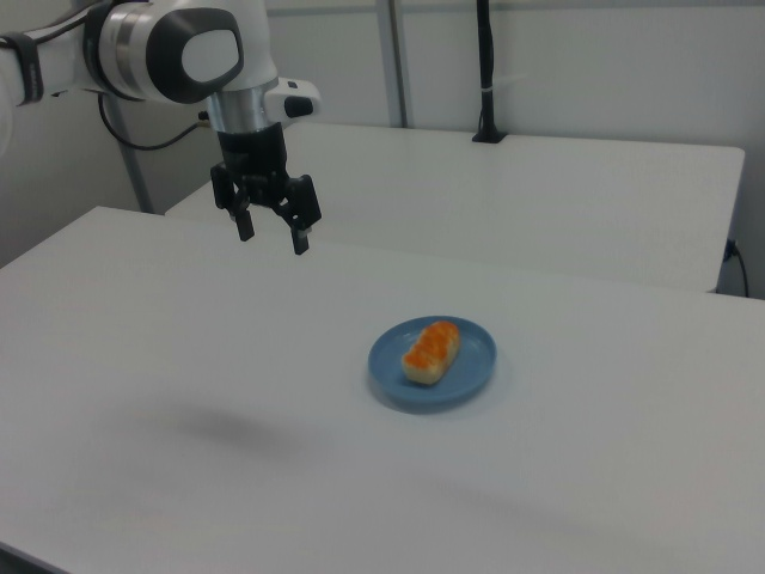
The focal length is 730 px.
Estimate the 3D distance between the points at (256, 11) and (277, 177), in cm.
18.8
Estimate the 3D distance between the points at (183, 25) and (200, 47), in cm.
2.4
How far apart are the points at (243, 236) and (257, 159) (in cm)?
14.4
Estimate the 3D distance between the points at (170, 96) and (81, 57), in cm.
11.0
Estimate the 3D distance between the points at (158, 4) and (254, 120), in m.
0.155
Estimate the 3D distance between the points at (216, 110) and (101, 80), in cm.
12.2
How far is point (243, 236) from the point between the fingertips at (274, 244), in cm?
4.5
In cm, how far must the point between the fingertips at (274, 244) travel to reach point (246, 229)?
4.6
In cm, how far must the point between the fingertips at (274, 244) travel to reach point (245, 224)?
4.9
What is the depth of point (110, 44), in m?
0.715
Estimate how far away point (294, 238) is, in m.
0.900
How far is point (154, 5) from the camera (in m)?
0.713
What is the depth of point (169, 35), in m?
0.689
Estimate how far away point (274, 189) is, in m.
0.874
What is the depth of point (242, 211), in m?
0.944
